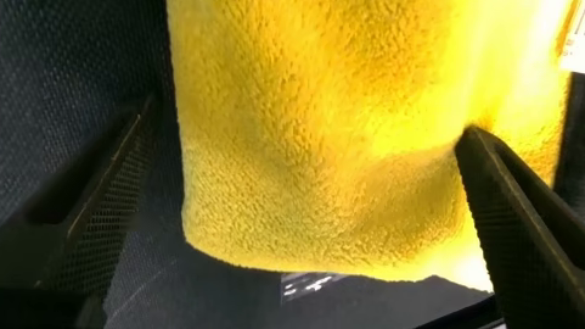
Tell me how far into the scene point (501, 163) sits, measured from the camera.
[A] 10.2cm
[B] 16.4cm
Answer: A
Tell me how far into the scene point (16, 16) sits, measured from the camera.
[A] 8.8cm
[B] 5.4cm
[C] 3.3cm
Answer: A
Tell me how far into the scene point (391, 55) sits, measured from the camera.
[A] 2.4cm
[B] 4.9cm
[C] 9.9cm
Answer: C
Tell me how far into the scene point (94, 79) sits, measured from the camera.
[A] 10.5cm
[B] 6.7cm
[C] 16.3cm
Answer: A
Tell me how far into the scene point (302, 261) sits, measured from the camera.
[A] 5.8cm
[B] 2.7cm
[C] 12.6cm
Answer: C
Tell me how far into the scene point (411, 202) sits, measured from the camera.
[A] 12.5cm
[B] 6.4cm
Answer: A
